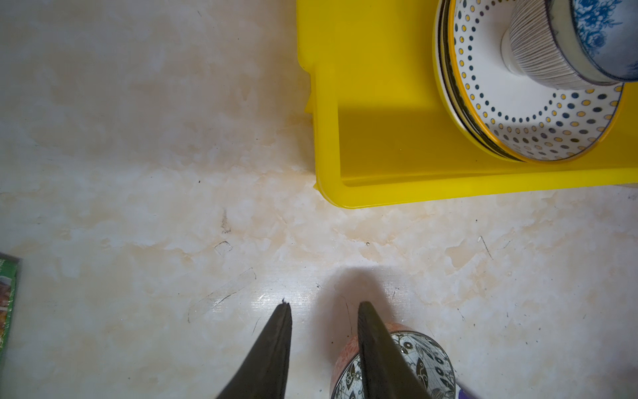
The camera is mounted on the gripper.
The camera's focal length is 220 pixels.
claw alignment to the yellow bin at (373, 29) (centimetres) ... right: 5.3, up: 12.1
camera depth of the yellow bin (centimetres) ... 21.7
